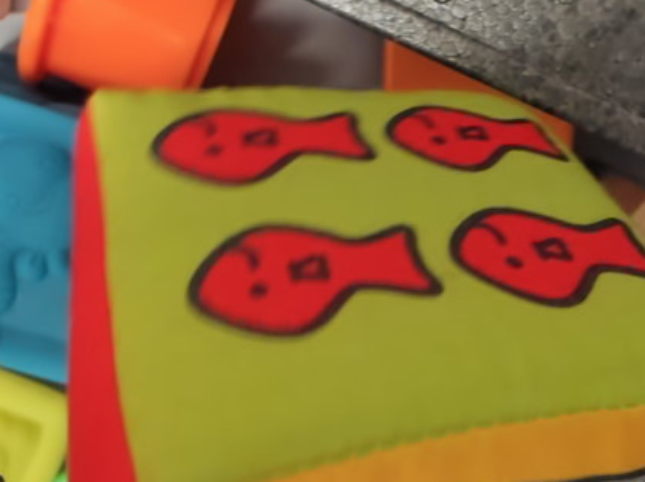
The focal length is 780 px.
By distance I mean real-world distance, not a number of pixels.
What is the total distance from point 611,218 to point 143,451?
0.072 meters

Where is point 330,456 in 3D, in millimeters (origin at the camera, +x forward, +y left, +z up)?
(72, -1, -20)

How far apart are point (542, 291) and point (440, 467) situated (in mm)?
28

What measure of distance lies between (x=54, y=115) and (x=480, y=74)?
82mm

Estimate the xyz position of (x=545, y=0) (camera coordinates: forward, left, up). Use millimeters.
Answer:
(141, -40, 42)

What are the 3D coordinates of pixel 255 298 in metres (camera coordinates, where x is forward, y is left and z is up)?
(0.085, 0.007, -0.006)

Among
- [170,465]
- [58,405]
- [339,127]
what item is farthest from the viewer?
[58,405]

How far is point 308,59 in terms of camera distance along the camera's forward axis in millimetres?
201

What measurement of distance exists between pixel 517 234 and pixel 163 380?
0.050 metres

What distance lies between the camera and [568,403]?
8.1 centimetres

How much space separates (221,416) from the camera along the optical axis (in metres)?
0.073

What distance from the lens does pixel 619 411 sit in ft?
0.272

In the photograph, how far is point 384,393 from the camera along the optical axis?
78 mm

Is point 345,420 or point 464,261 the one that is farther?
point 464,261

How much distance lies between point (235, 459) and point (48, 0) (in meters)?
0.117

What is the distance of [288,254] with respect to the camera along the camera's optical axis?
9.1 centimetres

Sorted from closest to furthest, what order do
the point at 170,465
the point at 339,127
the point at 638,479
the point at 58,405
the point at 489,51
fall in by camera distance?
the point at 170,465
the point at 638,479
the point at 339,127
the point at 489,51
the point at 58,405

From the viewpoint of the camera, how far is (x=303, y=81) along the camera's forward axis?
0.663ft

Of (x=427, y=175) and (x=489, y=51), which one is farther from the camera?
(x=489, y=51)

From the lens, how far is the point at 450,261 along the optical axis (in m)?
0.095

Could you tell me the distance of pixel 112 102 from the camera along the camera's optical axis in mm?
110

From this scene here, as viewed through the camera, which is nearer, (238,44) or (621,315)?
(621,315)
